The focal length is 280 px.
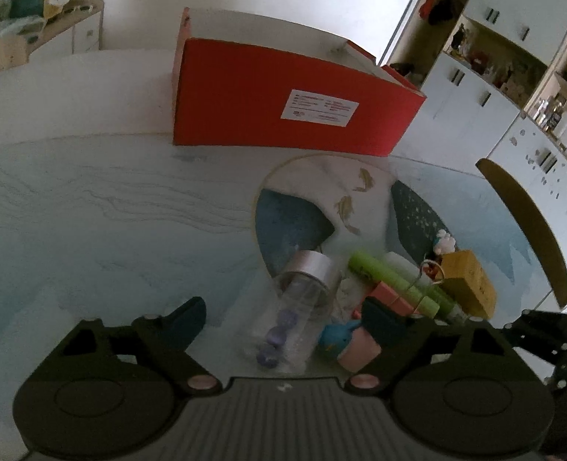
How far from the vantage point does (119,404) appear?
44 mm

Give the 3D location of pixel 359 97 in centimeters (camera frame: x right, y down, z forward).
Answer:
(7.7, -13.4, 24.9)

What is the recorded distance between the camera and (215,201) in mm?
213

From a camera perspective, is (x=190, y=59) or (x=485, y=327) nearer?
(x=485, y=327)

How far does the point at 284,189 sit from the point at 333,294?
125mm

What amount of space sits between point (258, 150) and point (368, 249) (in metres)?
0.14

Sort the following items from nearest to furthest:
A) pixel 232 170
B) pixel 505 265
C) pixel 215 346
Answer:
1. pixel 215 346
2. pixel 232 170
3. pixel 505 265

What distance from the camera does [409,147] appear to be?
0.40 meters

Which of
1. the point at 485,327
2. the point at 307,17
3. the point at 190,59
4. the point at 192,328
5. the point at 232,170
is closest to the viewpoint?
the point at 485,327

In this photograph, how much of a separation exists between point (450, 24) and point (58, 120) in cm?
313.2

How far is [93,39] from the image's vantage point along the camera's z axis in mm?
624

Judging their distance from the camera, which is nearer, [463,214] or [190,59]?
[190,59]

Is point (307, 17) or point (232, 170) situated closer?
point (232, 170)

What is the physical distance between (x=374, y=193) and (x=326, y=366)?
194 millimetres

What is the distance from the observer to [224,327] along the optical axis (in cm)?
15.4

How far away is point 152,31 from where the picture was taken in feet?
2.54

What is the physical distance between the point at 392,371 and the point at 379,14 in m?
1.38

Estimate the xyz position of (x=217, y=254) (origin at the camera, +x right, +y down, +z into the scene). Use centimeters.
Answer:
(-4.5, 1.6, 18.4)

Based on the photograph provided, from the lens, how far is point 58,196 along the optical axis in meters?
0.17

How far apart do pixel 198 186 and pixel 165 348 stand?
0.539 feet

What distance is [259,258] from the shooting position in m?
0.19

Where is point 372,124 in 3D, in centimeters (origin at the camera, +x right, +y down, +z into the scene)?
(10.1, -12.1, 28.8)

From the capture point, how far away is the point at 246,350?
5.88 inches
